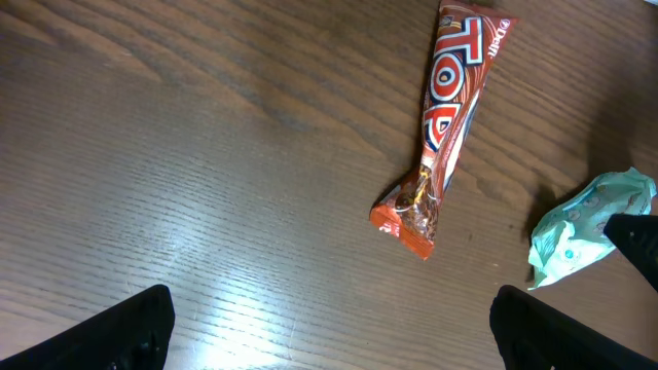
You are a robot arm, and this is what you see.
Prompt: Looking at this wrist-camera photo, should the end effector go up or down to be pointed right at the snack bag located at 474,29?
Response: up

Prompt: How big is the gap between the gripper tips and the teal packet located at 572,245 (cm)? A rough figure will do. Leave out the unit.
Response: 24

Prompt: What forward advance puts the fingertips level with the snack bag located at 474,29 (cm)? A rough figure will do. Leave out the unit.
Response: 17

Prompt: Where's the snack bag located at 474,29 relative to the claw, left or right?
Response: right

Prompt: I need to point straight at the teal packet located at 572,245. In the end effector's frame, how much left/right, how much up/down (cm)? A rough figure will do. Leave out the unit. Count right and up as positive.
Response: 18, -8

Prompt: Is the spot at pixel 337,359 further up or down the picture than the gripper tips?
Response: down

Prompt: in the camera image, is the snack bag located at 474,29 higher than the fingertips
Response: yes

